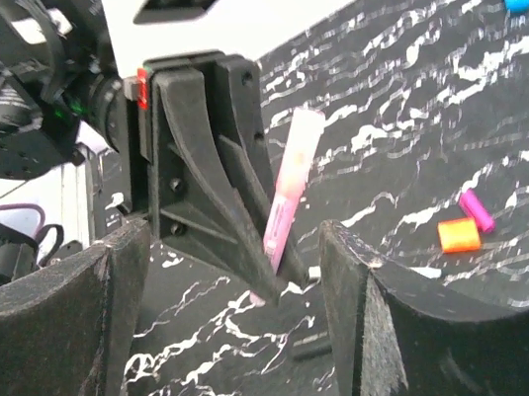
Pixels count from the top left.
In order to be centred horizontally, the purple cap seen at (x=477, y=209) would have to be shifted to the left.
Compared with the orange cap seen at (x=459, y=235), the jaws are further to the left in the image.
